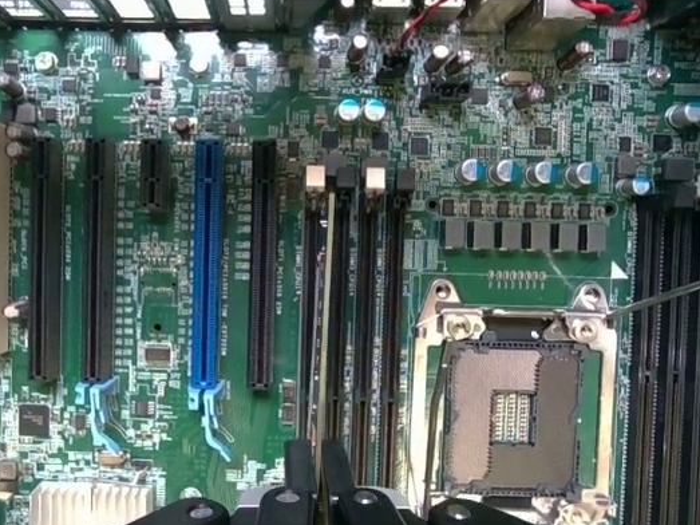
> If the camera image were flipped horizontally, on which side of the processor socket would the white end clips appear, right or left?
right
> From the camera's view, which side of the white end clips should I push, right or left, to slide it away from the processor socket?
right
